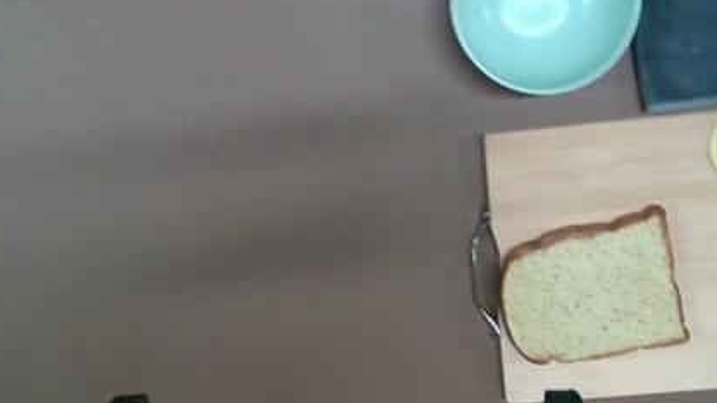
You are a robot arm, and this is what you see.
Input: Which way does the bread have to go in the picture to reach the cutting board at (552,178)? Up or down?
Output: up
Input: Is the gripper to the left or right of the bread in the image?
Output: left
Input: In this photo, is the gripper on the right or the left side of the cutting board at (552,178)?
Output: left
